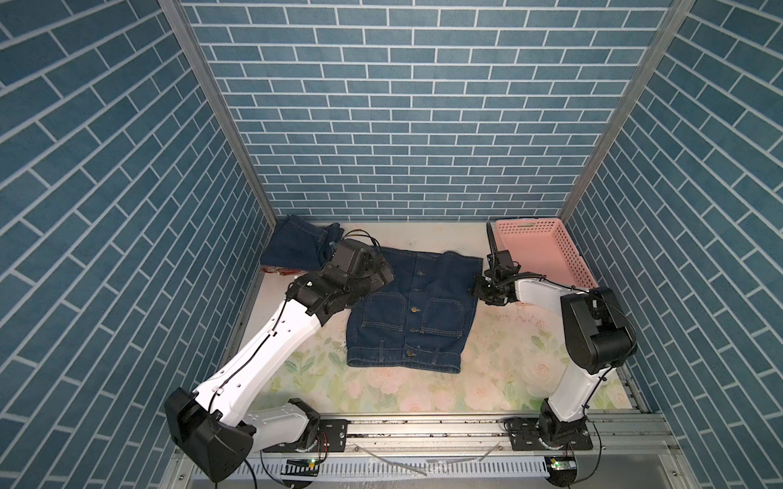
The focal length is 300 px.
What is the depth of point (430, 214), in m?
1.257
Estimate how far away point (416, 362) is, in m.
0.865
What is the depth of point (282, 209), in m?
1.236
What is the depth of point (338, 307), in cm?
52.9
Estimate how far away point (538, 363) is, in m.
0.875
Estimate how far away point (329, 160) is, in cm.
105.8
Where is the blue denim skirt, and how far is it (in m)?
(295, 243), 1.060 m
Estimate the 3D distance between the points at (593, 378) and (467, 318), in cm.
43.2
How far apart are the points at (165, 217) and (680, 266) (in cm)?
123.6
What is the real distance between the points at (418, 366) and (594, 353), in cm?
48.9
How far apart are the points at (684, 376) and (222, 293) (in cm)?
126.1
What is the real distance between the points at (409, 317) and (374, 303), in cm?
12.2
